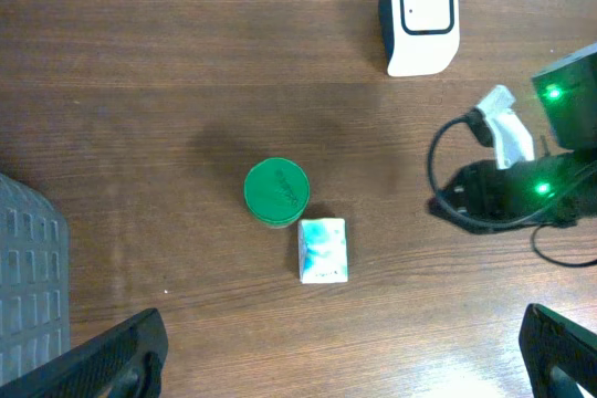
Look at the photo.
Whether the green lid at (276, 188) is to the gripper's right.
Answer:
no
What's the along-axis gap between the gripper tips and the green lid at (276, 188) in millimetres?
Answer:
around 260 mm
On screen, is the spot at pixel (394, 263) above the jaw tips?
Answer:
yes
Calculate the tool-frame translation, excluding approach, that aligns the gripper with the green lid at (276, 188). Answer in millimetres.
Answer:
69 mm left, 77 mm down
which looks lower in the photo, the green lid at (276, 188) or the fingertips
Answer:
the fingertips
